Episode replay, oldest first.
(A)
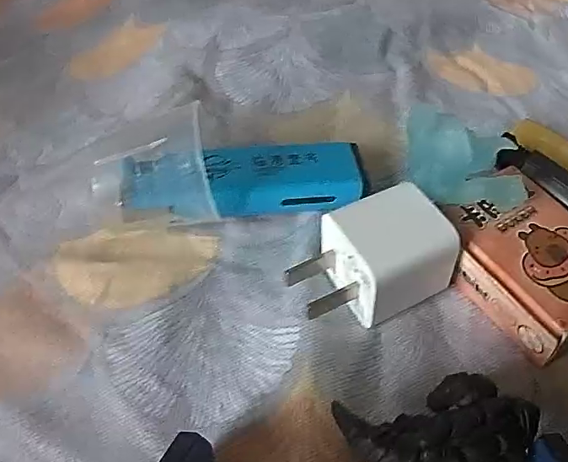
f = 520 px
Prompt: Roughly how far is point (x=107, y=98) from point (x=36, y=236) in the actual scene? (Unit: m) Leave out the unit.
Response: 0.08

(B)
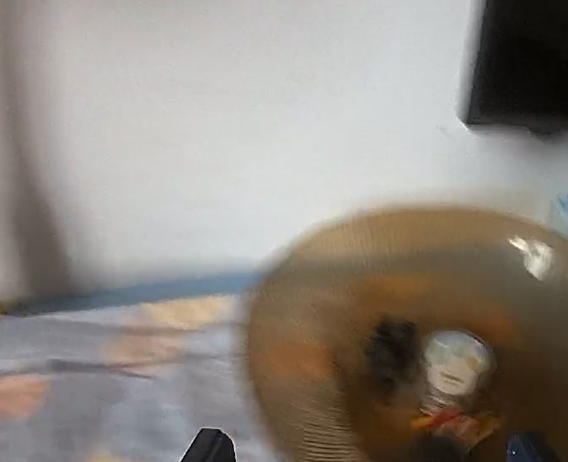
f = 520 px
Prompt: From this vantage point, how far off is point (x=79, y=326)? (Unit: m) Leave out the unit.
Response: 0.31

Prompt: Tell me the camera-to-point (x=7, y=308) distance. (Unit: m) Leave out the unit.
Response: 0.38

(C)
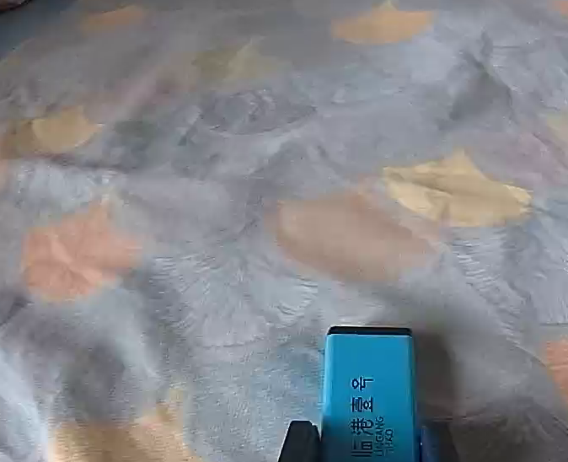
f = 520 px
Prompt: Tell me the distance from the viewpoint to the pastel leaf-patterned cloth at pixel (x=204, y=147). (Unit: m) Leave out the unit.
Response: 0.21

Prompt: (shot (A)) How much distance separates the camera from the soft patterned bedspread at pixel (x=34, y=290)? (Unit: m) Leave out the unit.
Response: 0.15

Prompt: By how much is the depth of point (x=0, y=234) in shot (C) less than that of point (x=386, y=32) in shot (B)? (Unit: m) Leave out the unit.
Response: 0.15

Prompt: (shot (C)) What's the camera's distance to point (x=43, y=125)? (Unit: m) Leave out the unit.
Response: 0.24

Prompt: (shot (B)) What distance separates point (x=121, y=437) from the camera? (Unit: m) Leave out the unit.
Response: 0.28

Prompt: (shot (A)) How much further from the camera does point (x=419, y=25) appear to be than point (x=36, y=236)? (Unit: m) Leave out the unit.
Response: 0.07

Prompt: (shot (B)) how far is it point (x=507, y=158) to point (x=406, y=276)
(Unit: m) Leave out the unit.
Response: 0.14

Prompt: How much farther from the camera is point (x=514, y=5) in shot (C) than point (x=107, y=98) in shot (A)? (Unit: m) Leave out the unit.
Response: 0.05

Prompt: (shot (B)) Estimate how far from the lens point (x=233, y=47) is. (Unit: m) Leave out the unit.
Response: 0.32

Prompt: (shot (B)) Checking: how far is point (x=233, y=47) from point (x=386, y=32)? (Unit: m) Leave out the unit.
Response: 0.10

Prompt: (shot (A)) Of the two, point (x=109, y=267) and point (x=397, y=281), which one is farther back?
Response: point (x=109, y=267)

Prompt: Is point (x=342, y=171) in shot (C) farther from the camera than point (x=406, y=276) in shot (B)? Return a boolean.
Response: False

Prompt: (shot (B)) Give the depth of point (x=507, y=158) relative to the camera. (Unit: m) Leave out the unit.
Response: 0.40

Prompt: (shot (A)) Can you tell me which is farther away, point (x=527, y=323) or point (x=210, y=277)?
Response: point (x=210, y=277)

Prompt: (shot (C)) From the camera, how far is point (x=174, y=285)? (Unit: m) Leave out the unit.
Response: 0.16

